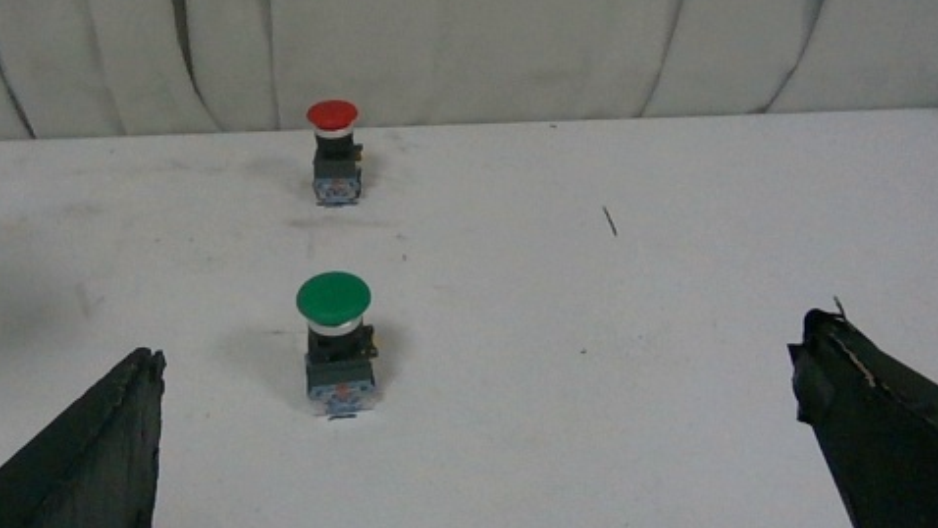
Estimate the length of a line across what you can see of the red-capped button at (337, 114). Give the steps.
Physical size ≈ 3.8 cm
Opposite edges: (307, 114), (358, 114)
Size in pixels = 358 - 307 = 51 px
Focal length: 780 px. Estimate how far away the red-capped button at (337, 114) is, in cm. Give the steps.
Distance from the camera = focal length * physical size / size in pixels = 780 * 3.8 / 51 = 58.1 cm
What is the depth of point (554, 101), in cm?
70.6
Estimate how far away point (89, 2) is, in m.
0.631
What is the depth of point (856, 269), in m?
0.530
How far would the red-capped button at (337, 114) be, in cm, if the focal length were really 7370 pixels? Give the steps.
Distance from the camera = focal length * physical size / size in pixels = 7370 * 3.8 / 51 = 549.1 cm
